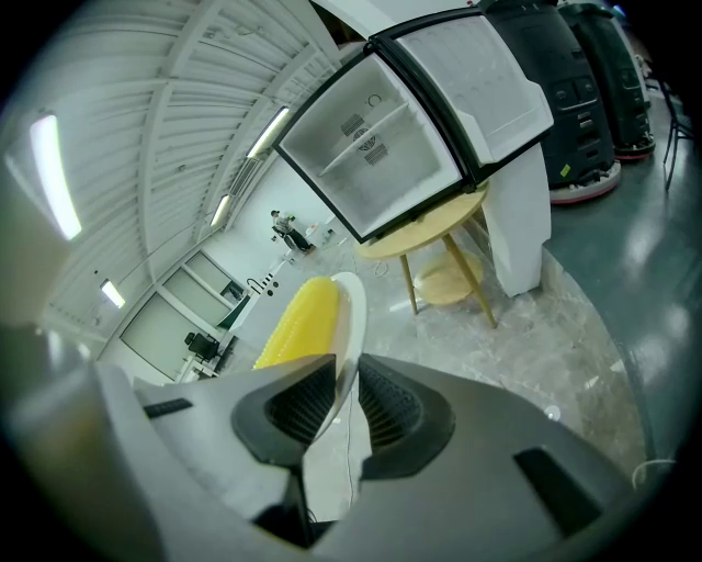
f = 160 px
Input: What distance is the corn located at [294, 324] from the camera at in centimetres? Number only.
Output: 12.5
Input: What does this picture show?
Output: A gripper holds a white dish with a yellow ear of corn on it, in a large white room with an open, empty mini fridge on a small round wooden table.
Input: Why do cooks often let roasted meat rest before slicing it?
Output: Resting helps the meat hold on to its juices when it is cut.
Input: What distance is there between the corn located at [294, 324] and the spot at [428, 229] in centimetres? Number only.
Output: 44.4
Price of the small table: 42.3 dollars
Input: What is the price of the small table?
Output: 42.3 dollars
